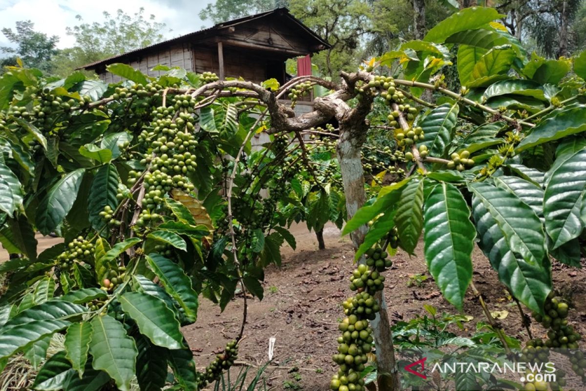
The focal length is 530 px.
(1) Does the green leaf at [448, 241] or the plant stem at [463, 99] sit farther from the camera?
Solution: The plant stem lies farther out.
(2) Let me know the depth of the spot at pixel [535, 70].
Solution: Somewhere near 121.7 centimeters.
(3) Depth to the spot at pixel [526, 292], please.
Solution: Estimated at 81.3 centimeters.
